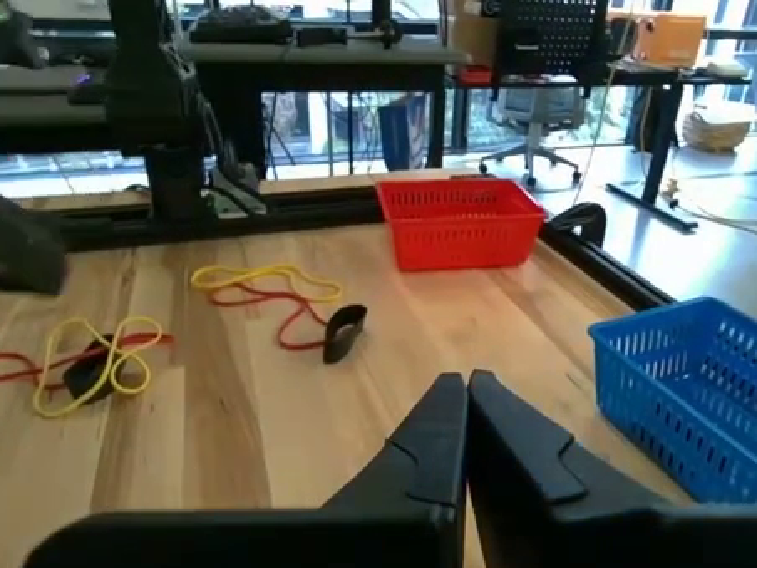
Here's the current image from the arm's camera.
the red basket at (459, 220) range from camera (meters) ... 0.490
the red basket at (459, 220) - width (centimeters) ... 14.5
